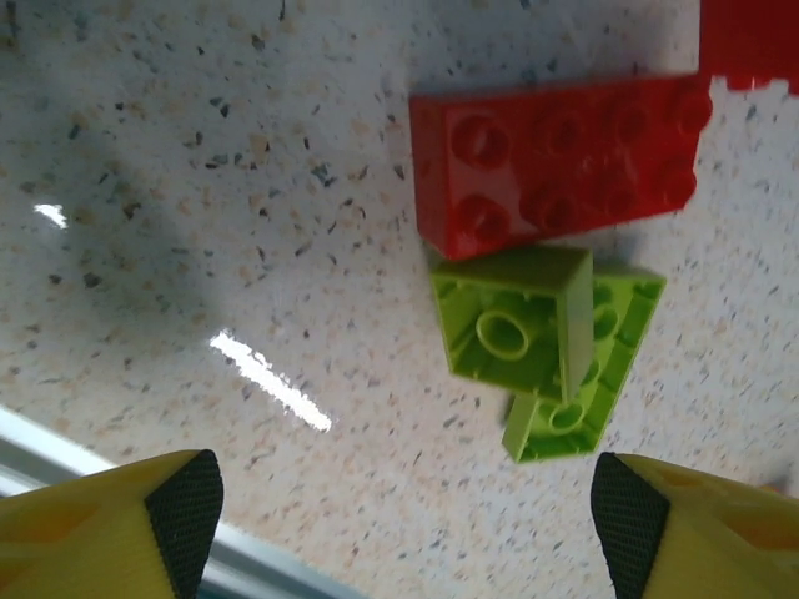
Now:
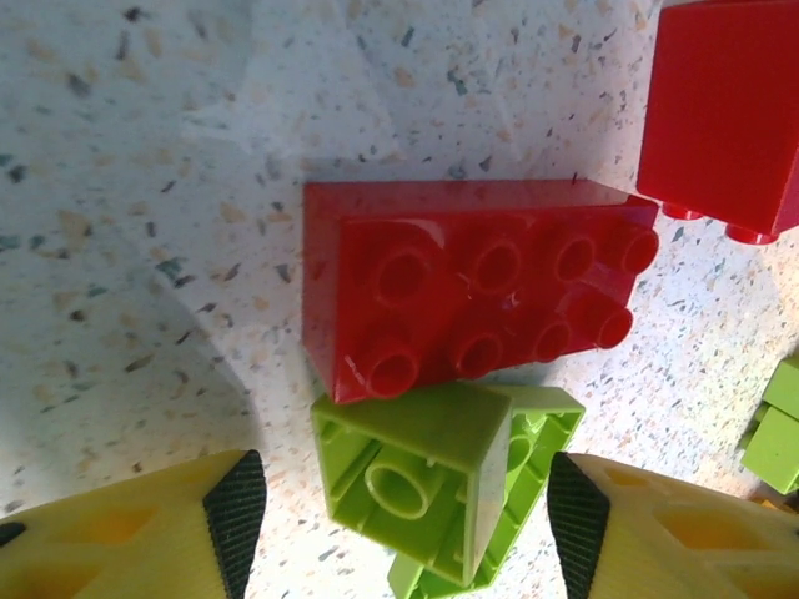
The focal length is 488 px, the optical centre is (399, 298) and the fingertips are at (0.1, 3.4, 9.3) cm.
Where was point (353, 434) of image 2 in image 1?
[464, 289]
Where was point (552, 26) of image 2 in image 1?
out of view
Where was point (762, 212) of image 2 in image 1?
out of view
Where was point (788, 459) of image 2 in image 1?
out of view
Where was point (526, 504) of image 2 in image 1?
[619, 375]
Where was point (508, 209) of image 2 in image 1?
[571, 88]
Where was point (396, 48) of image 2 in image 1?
out of view
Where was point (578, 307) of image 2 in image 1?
[644, 173]
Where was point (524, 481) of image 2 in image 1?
[616, 354]
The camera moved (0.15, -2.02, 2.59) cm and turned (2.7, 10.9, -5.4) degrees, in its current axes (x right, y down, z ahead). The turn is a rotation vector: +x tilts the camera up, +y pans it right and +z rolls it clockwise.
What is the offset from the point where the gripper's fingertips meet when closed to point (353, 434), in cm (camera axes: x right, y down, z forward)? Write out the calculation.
In image 1: (464, 289)
Lens distortion: small
Without the rotation = (464, 289) rotated by (-2.7, -10.9, 5.4) degrees = (370, 314)
Shift in y = 314 - 434 = -120 px
Pixels from centre = 314 - 298 = 16 px
Depth = (focal length × move down - pixels from centre × move ahead) / shift = (488 × (-2.02) - 16 × 2.59) / (-120) = (-985.76 - 41.44) / (-120) = -1027.2 / (-120) = 8.6 cm
Right of the camera = (x - centre x) × depth / focal length = (353 - 399) × 8.6 / 488 = -0.8 cm
Down from the camera = (y - centre y) × depth / focal length = (434 - 298) × 8.6 / 488 = 2.4 cm
Offset = (right, down, depth) - fingertips = (-0.8, 2.4, 8.6) - (0.1, 3.4, 9.3) = (-0.9, -1.0, -0.7) cm
Would the fingertips close on that exact spot? maybe
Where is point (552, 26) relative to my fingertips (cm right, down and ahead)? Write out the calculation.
In image 1: out of view, so can't triangulate
Depth by eye ≈ 8.6 cm
Right of the camera = (x - centre x) × depth / focal length = (552 - 399) × 8.6 / 488 = 2.7 cm
Down from the camera = (y - centre y) × depth / focal length = (26 - 298) × 8.6 / 488 = -4.8 cm
Offset = (right, down, depth) - fingertips = (2.7, -4.8, 8.6) - (0.1, 3.4, 9.3) = (2.6, -8.2, -0.7) cm
Would the fingertips close on that exact spot? no
